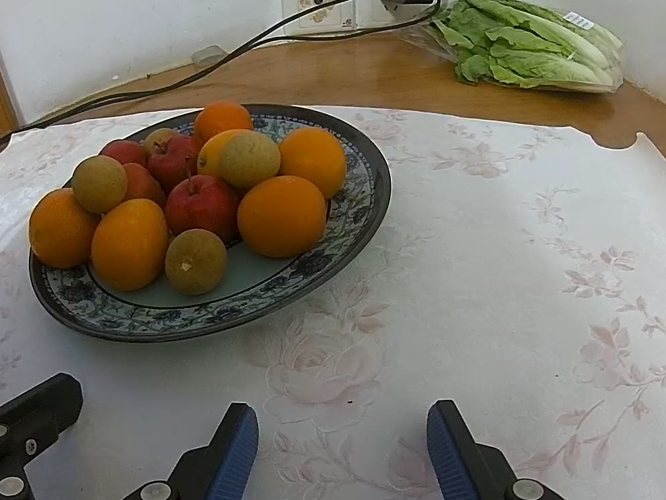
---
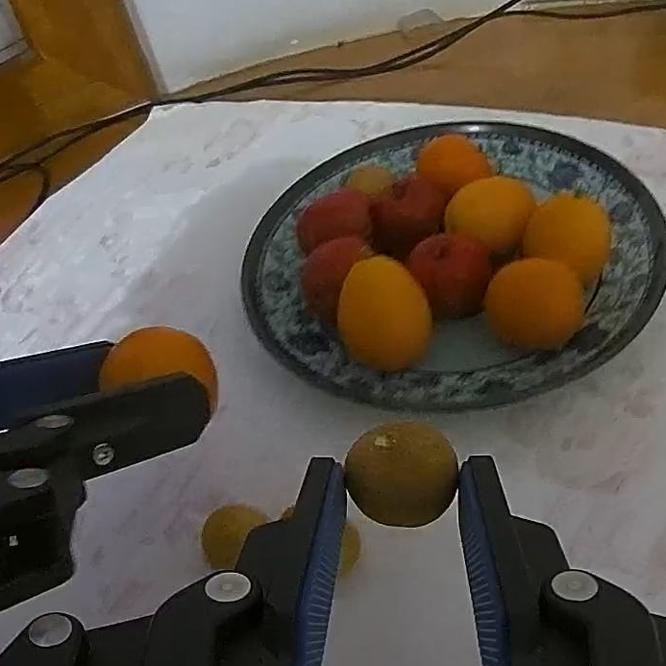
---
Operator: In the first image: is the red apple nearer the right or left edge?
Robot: left
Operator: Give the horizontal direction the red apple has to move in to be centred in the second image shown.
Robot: left
